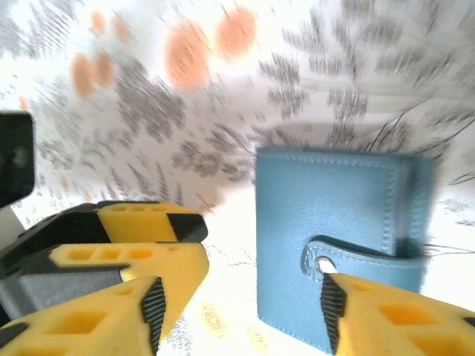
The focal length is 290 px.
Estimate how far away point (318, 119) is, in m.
0.14
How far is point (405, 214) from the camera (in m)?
0.12
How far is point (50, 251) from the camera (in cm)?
12.1
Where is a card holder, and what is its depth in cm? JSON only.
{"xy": [346, 209], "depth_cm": 12.5}
